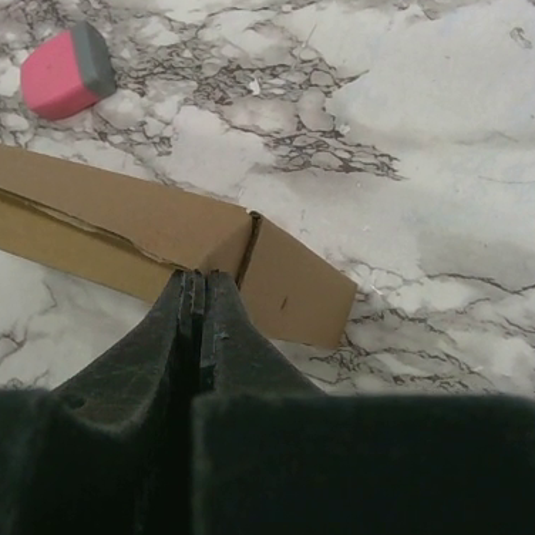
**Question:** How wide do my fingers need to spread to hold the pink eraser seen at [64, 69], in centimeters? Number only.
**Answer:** 5.6

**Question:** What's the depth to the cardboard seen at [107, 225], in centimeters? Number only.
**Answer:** 16.5

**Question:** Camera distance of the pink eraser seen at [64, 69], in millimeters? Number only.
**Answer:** 349

